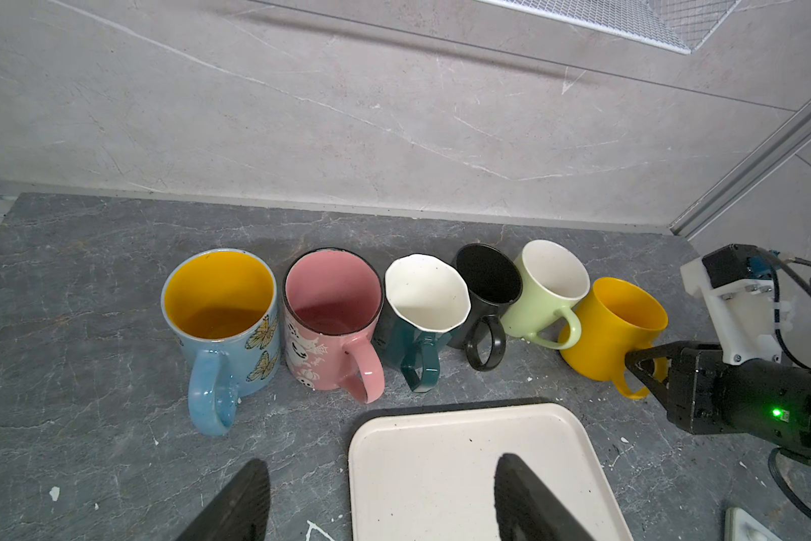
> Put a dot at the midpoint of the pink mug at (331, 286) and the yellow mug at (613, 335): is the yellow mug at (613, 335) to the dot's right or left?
right
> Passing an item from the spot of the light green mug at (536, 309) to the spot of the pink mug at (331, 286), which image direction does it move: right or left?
left
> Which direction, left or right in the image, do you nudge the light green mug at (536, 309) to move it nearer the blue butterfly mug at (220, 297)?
left
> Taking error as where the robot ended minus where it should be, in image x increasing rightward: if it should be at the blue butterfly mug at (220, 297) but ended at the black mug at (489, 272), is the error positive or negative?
positive
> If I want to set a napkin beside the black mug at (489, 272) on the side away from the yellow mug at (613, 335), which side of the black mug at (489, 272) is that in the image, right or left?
left
